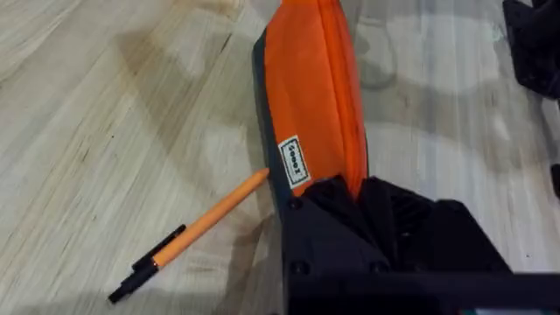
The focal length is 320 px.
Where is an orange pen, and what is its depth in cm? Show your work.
Pixel: (203, 221)
Opposite edges: (109, 298), (268, 168)
Size in the image = √((268 − 109)² + (298 − 168)²) = 205 px
Actual size ≈ 14.5 cm
Depth = focal length × actual size / size in the image = 320 × 14.5 / 205 = 22.6 cm
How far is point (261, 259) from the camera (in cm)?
24.3
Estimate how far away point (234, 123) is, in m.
0.289
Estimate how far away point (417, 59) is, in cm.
40.7
